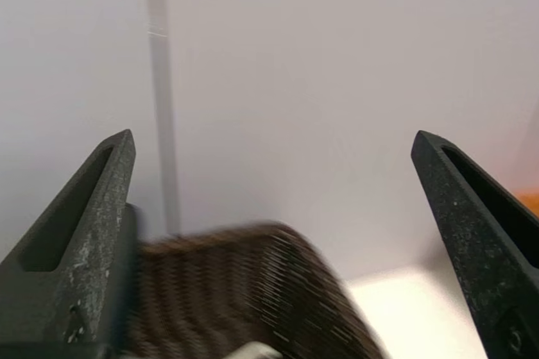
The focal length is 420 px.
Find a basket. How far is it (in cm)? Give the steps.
Location: (238, 286)
Opposite edges: (138, 299), (348, 301)
Span in the image = √((348 − 138)² + (301 − 299)²) = 210 px
True span ≈ 18.4 cm
Depth = focal length × true span ÷ span in the image = 420 × 18.4 ÷ 210 = 36.8 cm
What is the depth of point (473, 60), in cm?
38.0
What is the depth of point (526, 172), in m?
0.47
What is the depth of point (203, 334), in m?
0.39
